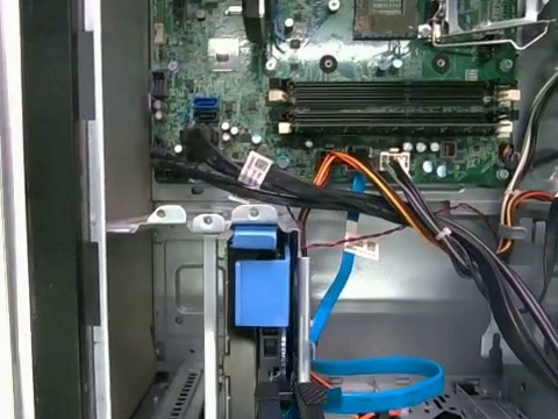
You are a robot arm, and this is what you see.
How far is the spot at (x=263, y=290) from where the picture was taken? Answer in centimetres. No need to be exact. about 18 cm
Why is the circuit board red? The circuit board is actually green, not red.
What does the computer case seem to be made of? The case seems to be made of metal.
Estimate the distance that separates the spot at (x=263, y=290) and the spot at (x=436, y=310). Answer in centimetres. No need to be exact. about 21 cm
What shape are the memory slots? Long, narrow rectangles
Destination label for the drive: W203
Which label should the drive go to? Label W203
